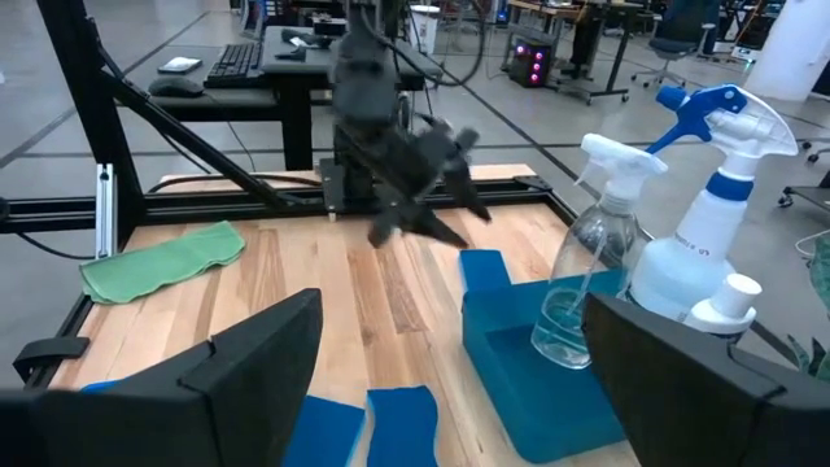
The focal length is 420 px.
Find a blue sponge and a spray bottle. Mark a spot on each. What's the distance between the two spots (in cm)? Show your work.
Blue sponge: pixel (402, 448), depth ≈ 38.8 cm
Spray bottle: pixel (684, 267), depth ≈ 39.7 cm
Difference in the image plane ≈ 31.3 cm
Depth difference = 39.7 - 38.8 = 0.9 cm
Distance = √(difference in the image plane² + depth difference²) = √(31.3² + 0.9²) = 31.3 cm
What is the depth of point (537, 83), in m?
5.045
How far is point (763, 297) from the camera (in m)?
2.082
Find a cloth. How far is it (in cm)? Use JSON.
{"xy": [125, 276], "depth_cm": 56.6}
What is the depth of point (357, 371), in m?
0.470
